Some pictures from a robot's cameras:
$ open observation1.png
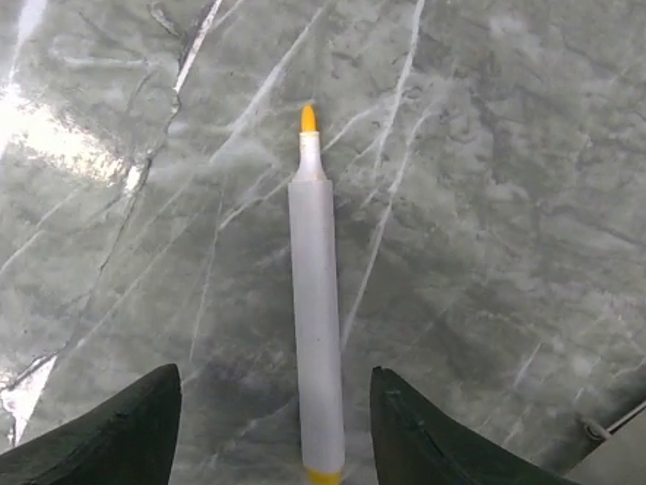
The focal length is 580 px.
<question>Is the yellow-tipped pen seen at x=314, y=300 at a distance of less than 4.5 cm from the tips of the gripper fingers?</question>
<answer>Yes</answer>
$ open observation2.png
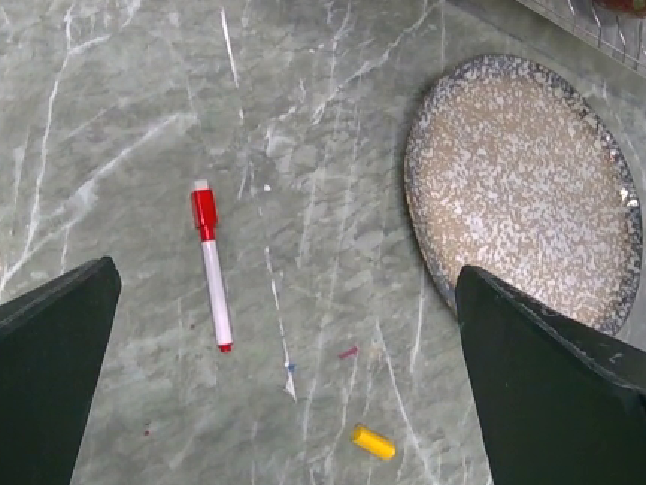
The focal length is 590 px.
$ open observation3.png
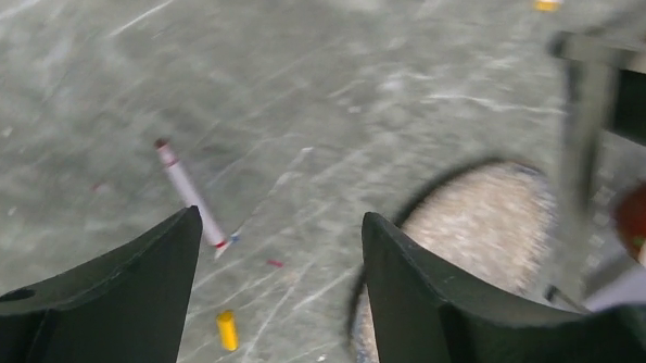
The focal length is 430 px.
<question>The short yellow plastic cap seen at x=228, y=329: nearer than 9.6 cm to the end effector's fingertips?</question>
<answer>No</answer>
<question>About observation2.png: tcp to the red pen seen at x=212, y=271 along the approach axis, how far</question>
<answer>Roughly 12.6 cm</answer>
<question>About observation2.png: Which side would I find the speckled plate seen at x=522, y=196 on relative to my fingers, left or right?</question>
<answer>Right</answer>
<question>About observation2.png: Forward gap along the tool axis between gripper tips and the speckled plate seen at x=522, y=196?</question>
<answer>Roughly 25.7 cm</answer>
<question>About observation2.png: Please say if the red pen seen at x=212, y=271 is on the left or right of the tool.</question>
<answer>Left</answer>
